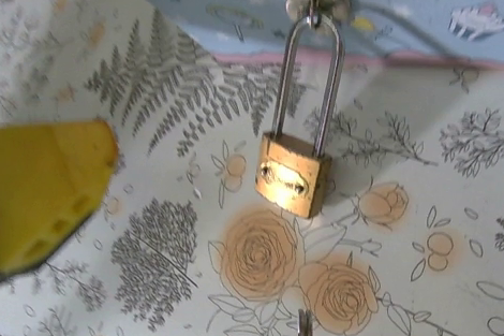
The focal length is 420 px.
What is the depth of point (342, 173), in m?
0.17
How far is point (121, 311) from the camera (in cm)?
20.8
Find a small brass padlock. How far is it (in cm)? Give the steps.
Position in the image: (294, 165)
Edge pixels: (285, 209), (322, 14)
Size in pixels = √((322 - 285)² + (209 - 14)²) = 198 px
Actual size ≈ 7.2 cm
Depth = focal length × actual size / size in pixels = 420 × 7.2 / 198 = 15.3 cm
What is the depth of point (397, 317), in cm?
14.9
